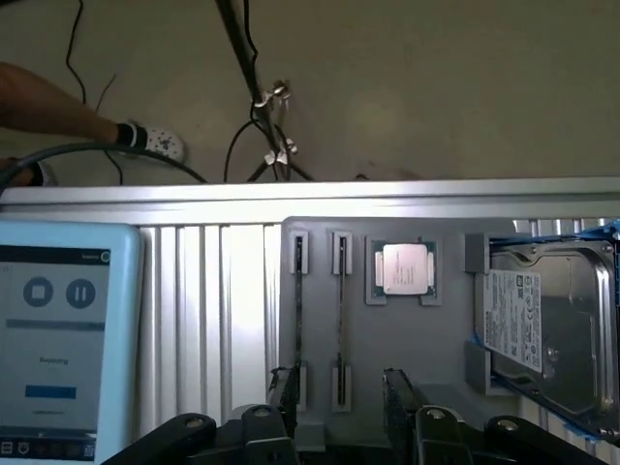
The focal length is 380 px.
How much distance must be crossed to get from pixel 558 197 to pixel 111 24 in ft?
4.717

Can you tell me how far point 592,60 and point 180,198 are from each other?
1.481 metres

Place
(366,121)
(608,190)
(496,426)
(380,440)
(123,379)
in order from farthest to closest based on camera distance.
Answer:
(366,121), (608,190), (380,440), (123,379), (496,426)

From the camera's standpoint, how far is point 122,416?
0.297 metres

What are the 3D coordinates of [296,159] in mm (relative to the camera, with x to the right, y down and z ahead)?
(-39, -244, 1200)

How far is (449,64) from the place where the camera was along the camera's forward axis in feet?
4.067

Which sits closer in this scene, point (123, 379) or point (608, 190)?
point (123, 379)

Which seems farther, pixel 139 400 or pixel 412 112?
pixel 412 112

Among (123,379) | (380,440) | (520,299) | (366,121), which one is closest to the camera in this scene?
(520,299)

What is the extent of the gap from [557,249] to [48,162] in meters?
1.421

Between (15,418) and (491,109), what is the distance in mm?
1355

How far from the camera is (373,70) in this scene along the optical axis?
1.236 metres

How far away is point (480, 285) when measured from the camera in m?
0.317

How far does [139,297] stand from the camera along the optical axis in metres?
0.314

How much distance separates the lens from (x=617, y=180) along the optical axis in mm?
347

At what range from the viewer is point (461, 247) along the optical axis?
33.3 cm

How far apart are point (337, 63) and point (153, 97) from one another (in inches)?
23.98

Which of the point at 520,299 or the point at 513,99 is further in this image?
the point at 513,99

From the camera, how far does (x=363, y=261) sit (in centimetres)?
33.1

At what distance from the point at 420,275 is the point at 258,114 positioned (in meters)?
0.364

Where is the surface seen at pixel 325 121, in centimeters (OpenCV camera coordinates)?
(5.4, -36.8, 121.6)

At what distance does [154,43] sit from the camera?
1.250 m

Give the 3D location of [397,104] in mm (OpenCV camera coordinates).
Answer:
(285, -428, 1224)
